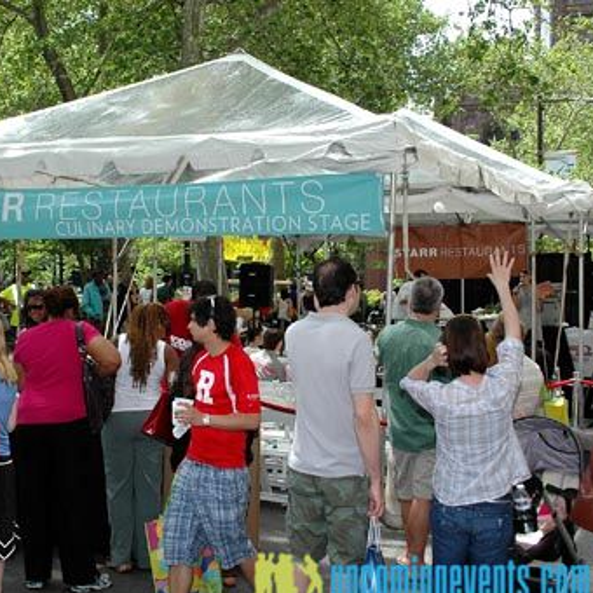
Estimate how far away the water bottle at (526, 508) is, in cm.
522.3
